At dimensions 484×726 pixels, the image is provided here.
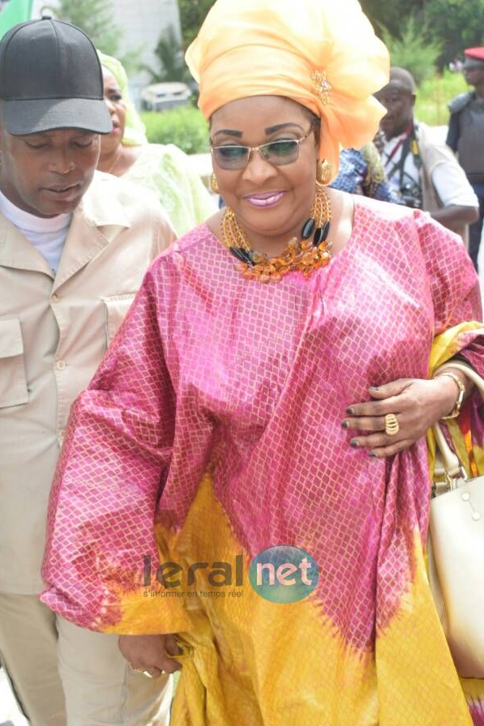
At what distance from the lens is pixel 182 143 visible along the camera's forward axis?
83.1 ft

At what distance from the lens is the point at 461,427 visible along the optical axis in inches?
102

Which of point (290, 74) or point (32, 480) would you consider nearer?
point (290, 74)

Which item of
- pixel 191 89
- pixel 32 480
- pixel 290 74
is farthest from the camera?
pixel 191 89

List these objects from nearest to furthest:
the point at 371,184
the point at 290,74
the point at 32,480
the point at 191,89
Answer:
the point at 290,74
the point at 32,480
the point at 371,184
the point at 191,89

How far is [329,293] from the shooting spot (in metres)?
2.44

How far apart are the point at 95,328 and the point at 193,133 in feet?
77.3

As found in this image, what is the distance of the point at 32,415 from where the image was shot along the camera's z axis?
2.90m

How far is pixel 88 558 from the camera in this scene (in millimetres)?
2521

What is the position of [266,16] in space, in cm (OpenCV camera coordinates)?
(5, -75, 240)

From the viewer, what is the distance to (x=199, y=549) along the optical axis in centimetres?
274

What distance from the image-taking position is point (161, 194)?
15.5ft

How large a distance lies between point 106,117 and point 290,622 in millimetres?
1378

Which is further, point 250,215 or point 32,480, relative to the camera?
point 32,480

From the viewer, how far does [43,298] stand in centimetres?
291

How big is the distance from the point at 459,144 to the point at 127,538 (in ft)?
24.2

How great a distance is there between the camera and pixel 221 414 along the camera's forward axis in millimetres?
2444

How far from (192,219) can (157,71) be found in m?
46.9

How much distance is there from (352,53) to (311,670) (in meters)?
1.38

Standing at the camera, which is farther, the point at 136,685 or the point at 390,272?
the point at 136,685

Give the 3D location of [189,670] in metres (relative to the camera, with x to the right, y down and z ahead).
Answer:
(-0.13, 0.76, 2.71)

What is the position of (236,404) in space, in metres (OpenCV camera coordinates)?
(-0.01, 0.09, 2.42)

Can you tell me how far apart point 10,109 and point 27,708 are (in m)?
1.73
